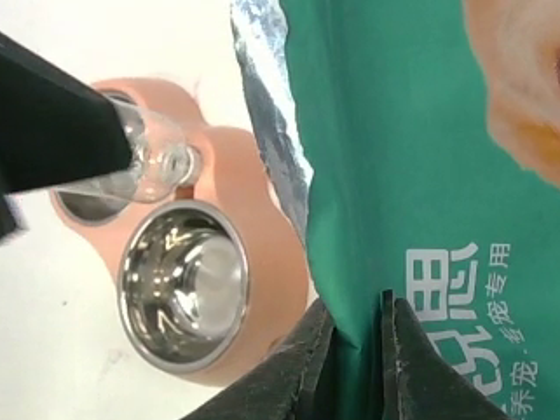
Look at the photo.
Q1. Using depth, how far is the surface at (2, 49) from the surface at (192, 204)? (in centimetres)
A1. Looks like 41.2 centimetres.

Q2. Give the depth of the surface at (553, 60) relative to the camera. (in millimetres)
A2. I'd say 173 millimetres.

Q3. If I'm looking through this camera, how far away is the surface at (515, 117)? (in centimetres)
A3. Depth: 16.8 centimetres.

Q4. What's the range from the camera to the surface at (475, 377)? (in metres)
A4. Roughly 0.155 metres from the viewpoint.

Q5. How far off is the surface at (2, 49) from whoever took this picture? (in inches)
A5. Somewhere near 5.4 inches.

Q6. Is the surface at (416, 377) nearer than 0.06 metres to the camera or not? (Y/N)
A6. N

